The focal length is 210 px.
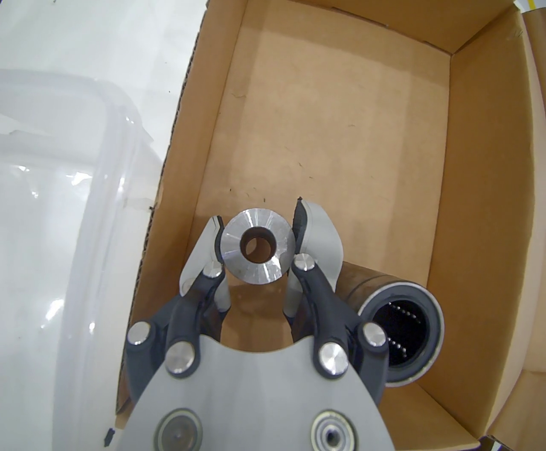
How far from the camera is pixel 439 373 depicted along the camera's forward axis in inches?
5.53

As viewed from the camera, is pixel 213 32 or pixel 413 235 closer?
pixel 213 32

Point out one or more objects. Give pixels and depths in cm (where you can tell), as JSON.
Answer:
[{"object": "silver metal ring", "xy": [232, 258]}, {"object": "dark cylindrical linear bearing", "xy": [375, 284], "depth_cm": 10.0}]

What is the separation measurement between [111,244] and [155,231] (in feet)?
0.30

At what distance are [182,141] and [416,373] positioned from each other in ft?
0.55

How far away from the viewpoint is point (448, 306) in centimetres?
14.8

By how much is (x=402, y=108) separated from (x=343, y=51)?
7.2 cm

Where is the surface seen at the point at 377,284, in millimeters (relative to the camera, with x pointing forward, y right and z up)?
(99, 56, -32)

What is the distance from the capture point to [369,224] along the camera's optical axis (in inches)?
6.54

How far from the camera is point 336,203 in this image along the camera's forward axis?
16.5 cm

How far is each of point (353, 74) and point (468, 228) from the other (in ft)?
0.51

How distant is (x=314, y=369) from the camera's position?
5.5cm

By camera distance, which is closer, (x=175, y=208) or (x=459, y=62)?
(x=175, y=208)

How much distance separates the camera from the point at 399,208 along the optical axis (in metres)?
0.17

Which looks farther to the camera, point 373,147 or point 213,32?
point 373,147

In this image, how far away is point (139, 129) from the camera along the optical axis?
0.16 meters

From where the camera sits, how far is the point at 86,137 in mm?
154

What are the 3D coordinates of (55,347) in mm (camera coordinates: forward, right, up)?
(148, -164, -101)
